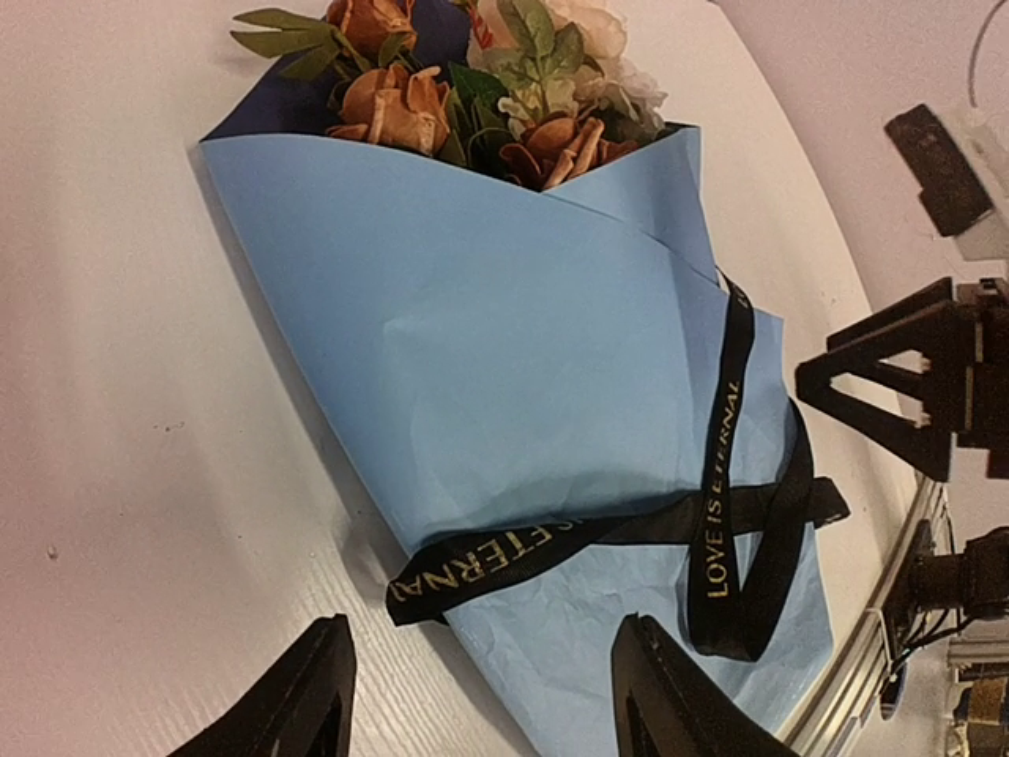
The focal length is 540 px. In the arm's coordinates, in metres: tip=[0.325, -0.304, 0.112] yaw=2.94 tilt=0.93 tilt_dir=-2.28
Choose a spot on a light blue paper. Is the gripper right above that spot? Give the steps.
Light blue paper: at (506, 346)
Where the gripper would land: (331, 589)
Offset right in the picture ~ 0.044 m
Offset up in the picture ~ 0.089 m
Picture right, in the arm's axes = (cos(yaw), sin(yaw)) = (cos(2.94), sin(2.94)) = (-0.980, 0.200)
Picture up, in the arm's axes = (-sin(yaw), cos(yaw)) = (-0.200, -0.980)
Move = offset right * picture right + offset up * picture up = 0.044 * (-0.980, 0.200) + 0.089 * (-0.200, -0.980) = (-0.061, -0.078) m
Goal = tip + move = (0.325, -0.304) + (-0.061, -0.078) = (0.264, -0.382) m
Distance to move = sqrt((-0.061)**2 + (-0.078)**2) = 0.099 m
Lined up (within 0.02 m)? 0.099 >= 0.02, so no
